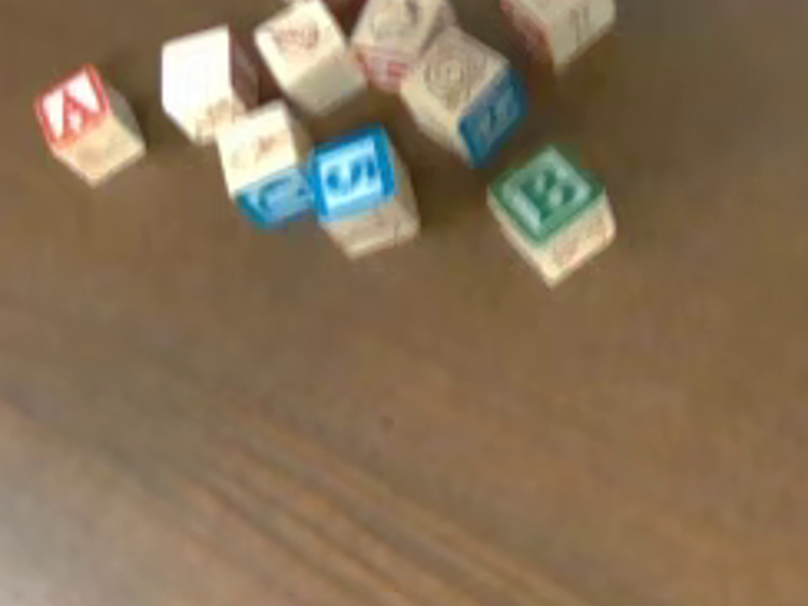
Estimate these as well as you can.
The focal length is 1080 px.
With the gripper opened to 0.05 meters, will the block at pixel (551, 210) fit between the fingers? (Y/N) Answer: Y
